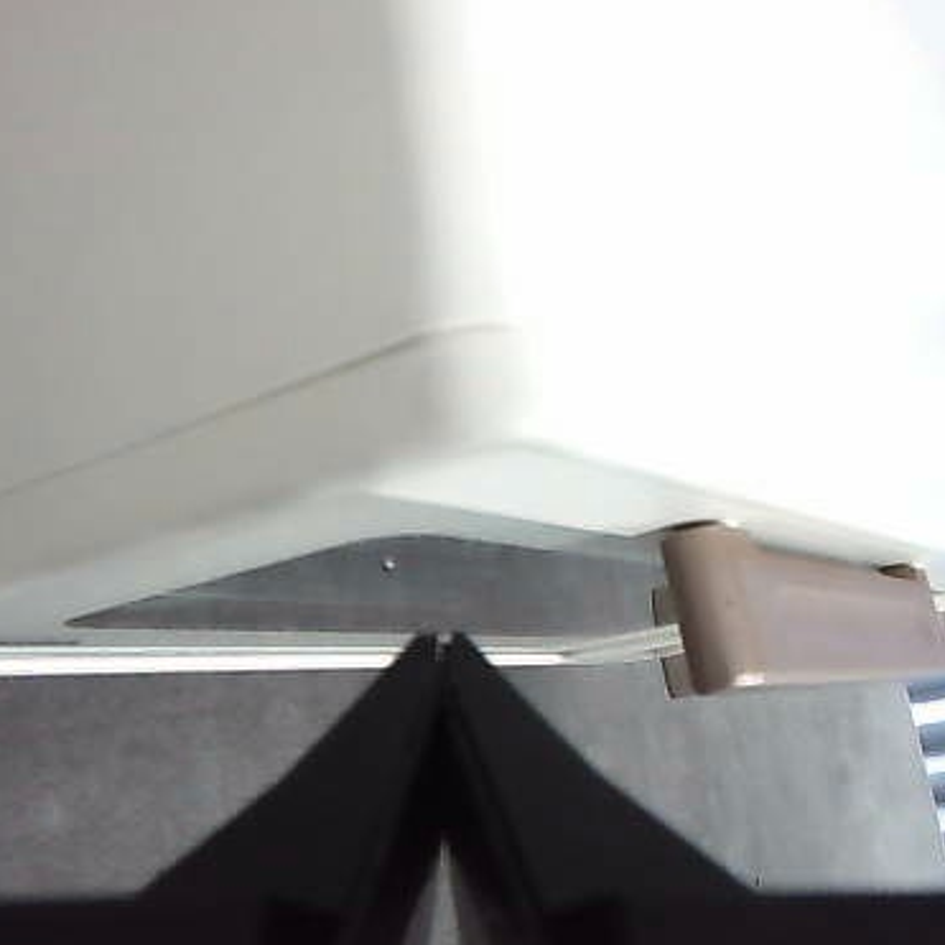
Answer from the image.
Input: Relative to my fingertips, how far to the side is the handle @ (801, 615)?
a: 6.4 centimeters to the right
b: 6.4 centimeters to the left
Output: a
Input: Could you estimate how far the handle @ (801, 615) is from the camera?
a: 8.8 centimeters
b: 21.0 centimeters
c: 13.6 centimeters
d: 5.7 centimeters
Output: b
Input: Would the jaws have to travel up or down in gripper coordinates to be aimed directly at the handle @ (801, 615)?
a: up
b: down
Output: b
